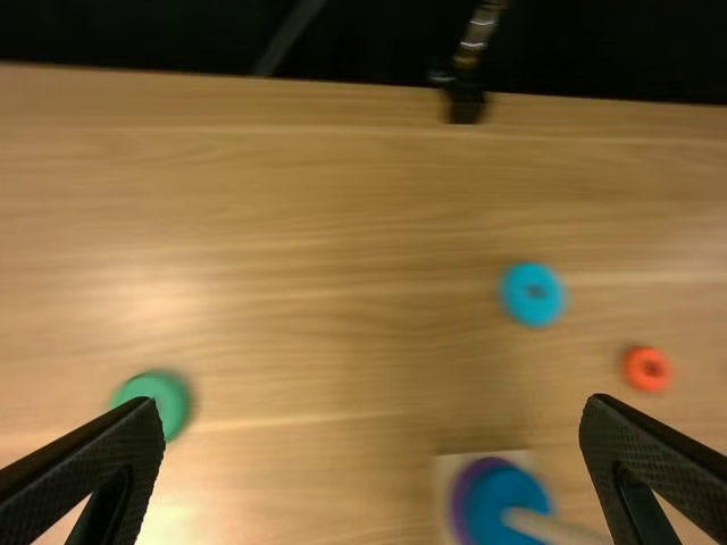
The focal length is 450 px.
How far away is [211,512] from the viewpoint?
1.104 ft

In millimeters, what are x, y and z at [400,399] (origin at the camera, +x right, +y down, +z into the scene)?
(29, 112, 387)

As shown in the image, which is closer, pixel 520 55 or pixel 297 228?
pixel 297 228

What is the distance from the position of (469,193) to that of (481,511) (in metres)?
0.30

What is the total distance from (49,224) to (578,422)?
0.51 m

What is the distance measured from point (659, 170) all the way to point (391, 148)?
0.33m

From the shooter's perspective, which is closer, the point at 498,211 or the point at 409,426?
the point at 409,426

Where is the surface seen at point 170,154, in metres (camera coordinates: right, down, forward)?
(-0.189, -0.111, 0.426)

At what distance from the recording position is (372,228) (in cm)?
43.6

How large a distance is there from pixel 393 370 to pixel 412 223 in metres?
0.15

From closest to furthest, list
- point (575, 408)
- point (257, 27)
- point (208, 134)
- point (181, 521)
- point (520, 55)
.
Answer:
point (181, 521), point (575, 408), point (208, 134), point (257, 27), point (520, 55)

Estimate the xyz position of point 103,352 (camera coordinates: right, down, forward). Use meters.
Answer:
(-0.215, 0.067, 0.360)

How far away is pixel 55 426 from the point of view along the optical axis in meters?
0.34

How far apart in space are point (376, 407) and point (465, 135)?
1.002ft

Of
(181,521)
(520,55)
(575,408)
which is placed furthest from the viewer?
(520,55)

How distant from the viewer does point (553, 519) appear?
0.892 ft

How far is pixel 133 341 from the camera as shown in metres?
0.37

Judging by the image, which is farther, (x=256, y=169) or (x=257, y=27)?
(x=257, y=27)

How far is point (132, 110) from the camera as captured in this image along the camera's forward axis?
43.5 centimetres

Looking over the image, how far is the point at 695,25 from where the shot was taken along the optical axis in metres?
0.58

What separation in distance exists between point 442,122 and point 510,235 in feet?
0.48

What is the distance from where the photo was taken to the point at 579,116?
1.737ft

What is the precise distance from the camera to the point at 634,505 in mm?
66
